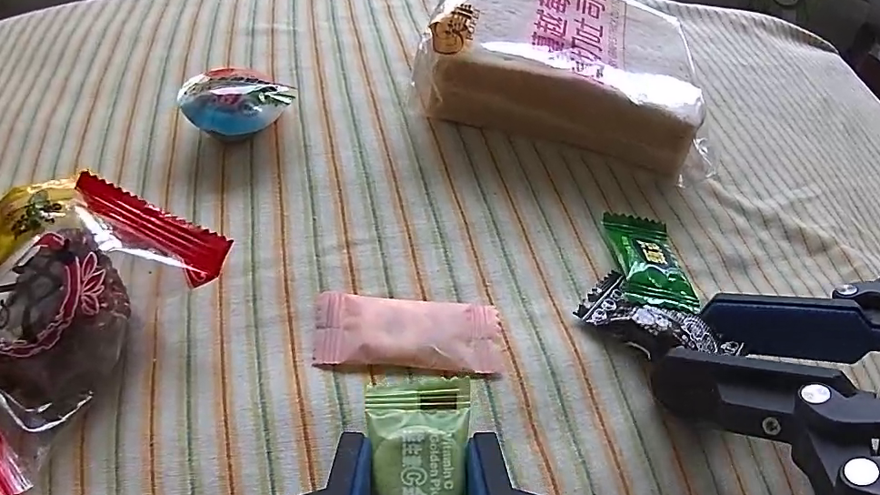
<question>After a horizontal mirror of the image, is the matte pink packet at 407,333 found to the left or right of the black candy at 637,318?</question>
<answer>Right.</answer>
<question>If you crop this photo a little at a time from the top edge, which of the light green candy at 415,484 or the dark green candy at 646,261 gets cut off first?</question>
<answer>The dark green candy.</answer>
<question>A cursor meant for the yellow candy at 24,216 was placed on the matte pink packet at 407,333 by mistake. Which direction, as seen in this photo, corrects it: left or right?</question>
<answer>Left.</answer>
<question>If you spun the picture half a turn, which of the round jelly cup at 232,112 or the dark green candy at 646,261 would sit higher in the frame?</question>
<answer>The dark green candy.</answer>
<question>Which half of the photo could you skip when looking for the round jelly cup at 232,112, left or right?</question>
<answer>Right.</answer>
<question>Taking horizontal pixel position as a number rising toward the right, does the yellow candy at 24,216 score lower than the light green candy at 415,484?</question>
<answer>Yes.</answer>
